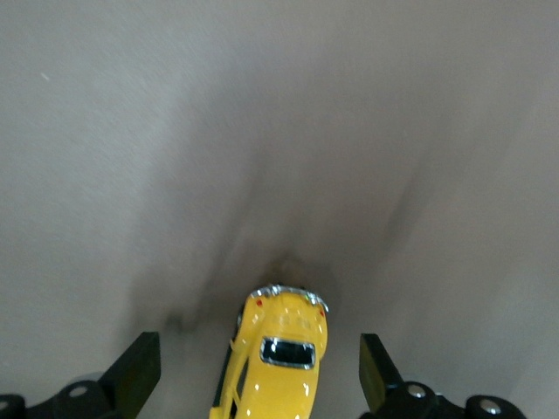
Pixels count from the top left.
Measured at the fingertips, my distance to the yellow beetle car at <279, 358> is 28mm.
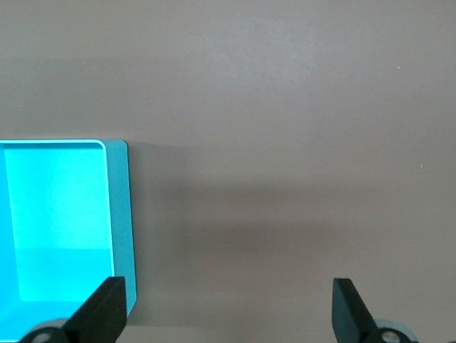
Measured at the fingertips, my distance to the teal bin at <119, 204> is 447mm.
